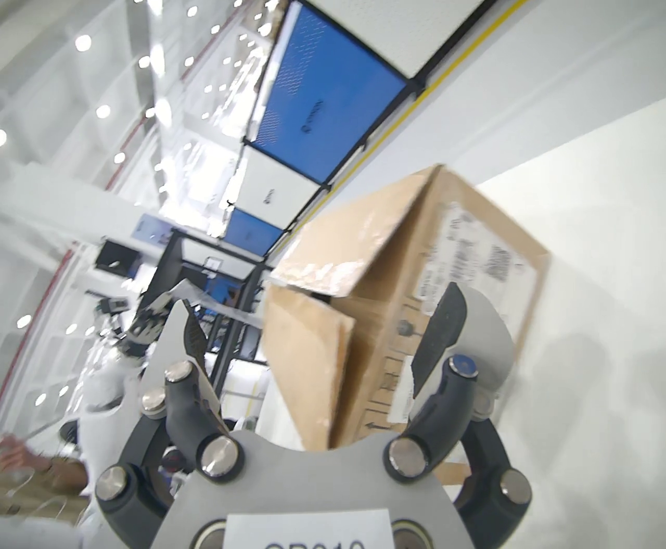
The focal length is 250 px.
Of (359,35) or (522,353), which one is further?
(359,35)

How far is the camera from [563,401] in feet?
0.629

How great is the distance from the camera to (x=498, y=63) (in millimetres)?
1224

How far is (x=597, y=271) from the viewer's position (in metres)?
0.201

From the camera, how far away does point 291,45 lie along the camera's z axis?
1.805m

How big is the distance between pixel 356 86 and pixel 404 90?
0.411 m

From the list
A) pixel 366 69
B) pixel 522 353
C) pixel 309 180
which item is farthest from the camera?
pixel 309 180

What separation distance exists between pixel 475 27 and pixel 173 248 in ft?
7.560

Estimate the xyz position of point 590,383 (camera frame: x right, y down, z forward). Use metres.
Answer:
(0.208, 0.085, 0.180)

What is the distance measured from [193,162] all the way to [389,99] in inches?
178.15

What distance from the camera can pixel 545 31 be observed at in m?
0.993

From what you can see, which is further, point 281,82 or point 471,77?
point 281,82

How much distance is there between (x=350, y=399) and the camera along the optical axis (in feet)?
0.552

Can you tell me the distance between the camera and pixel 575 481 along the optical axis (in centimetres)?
16.4

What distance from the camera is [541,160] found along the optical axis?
0.909 ft

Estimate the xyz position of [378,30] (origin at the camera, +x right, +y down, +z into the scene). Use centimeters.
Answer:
(36.8, -174.3, 164.5)

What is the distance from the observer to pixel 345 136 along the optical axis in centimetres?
253.7

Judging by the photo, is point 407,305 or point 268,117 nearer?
point 407,305

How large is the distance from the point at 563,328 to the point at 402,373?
6.37 inches

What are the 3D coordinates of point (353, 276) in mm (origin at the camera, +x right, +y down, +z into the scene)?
(19, 2, 177)

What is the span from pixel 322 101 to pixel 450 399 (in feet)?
8.824

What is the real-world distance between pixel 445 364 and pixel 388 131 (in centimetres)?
266.3

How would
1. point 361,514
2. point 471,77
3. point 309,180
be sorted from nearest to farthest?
point 361,514 < point 471,77 < point 309,180
